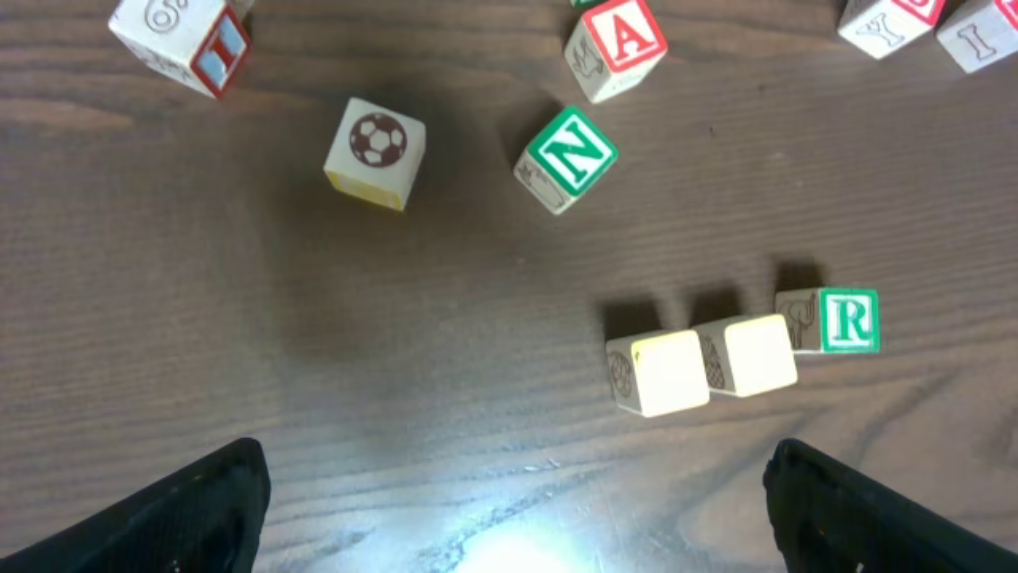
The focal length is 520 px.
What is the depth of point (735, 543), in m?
0.237
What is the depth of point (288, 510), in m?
0.206
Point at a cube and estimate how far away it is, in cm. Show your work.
Position in the image: (376, 153)
Edges: (360, 198), (391, 111)
Size in the image = √((391 − 360)² + (198 − 111)²) = 92 px
Real size ≈ 3.7 cm
Distance = focal length × real size ÷ size in the image = 520 × 3.7 ÷ 92 = 20.9 cm
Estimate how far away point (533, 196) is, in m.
0.235
